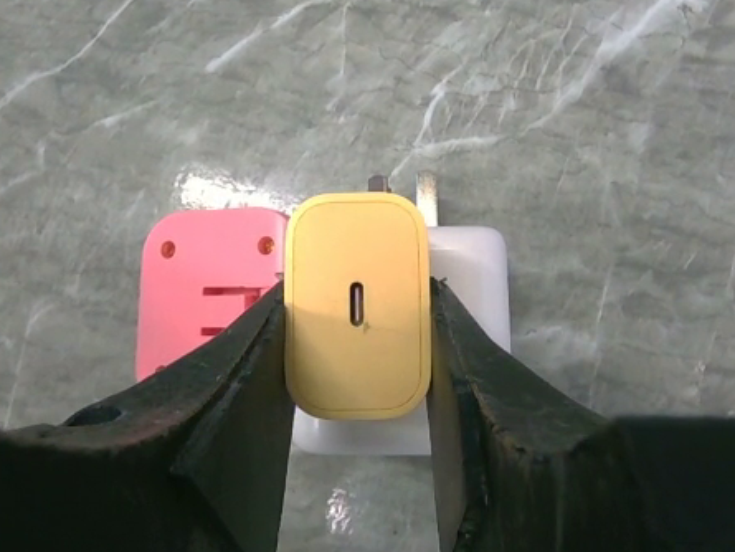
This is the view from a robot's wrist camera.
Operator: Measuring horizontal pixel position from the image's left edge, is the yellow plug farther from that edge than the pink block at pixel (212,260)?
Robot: Yes
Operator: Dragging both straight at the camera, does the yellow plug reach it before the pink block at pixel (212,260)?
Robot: Yes
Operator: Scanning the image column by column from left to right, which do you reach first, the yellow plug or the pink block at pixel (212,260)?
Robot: The pink block
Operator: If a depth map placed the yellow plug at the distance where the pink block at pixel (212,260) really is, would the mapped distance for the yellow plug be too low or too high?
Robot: Too high
